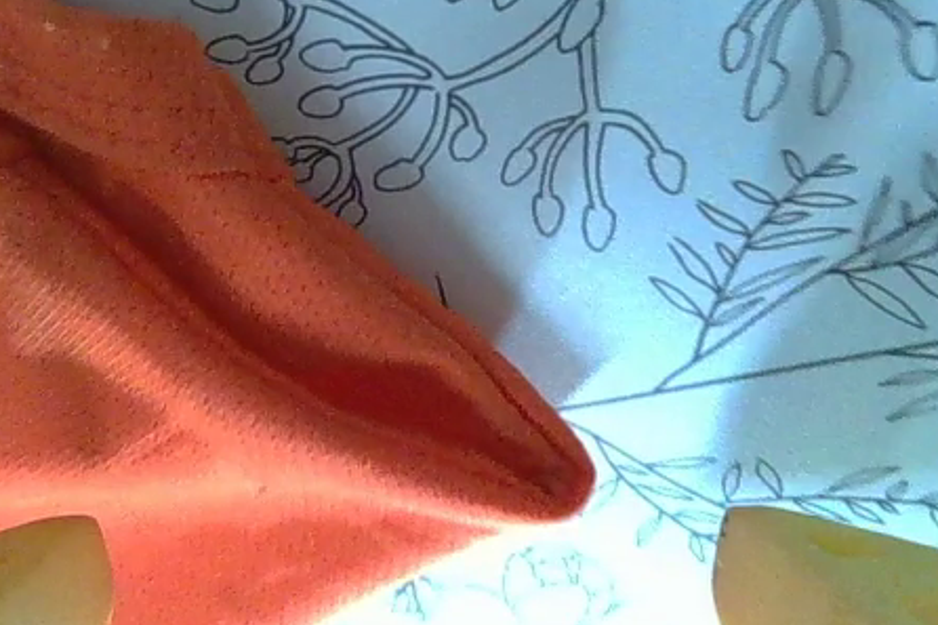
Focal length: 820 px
Left or right of the gripper: the t-shirt near column 251, row 369?
Options: left | right
=> left
How far ahead, along the approach direction, is the t-shirt near column 251, row 369 from the gripper fingers? Give it in cm.
=> 1.0 cm
